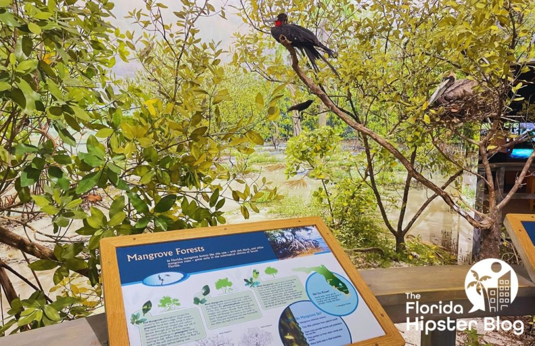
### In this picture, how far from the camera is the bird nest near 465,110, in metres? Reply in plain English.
That's 4.41 m.

